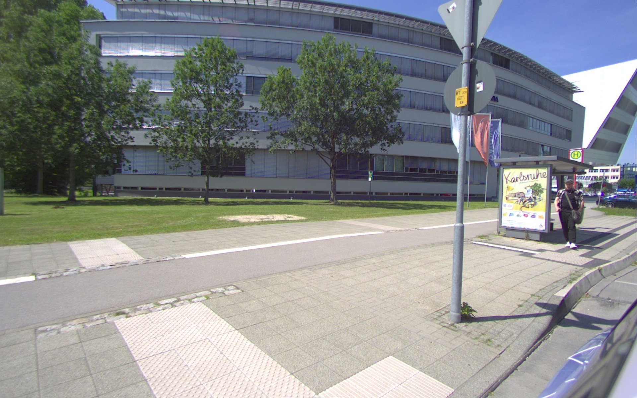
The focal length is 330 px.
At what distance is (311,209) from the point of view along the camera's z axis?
16.1 meters

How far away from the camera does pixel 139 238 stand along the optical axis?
298 inches

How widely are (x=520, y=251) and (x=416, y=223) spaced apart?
497cm

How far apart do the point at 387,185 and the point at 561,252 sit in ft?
88.9

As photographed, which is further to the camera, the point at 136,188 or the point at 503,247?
the point at 136,188

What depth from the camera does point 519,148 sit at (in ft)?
140

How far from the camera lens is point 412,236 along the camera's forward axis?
926 cm

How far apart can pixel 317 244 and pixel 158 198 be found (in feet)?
77.7

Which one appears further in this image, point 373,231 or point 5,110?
point 5,110

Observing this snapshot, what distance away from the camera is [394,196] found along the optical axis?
115ft

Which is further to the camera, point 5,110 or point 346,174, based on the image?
point 346,174

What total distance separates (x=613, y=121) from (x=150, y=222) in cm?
8279

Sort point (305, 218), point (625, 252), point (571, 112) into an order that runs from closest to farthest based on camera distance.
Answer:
1. point (625, 252)
2. point (305, 218)
3. point (571, 112)

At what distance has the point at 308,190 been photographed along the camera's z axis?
32.7 meters

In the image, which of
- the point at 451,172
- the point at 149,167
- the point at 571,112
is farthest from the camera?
the point at 571,112

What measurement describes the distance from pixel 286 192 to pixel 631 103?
7346 centimetres

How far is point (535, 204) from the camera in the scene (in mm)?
9482

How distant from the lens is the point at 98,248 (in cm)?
646

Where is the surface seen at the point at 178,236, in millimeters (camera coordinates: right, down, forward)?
(-3307, 974, 8039)

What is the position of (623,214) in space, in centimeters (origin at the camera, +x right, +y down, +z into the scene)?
(1924, 114, 2050)

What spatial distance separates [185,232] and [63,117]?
18.4 m

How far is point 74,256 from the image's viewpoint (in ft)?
19.1

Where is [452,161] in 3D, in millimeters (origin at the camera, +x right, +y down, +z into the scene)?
(15713, -3736, 37534)
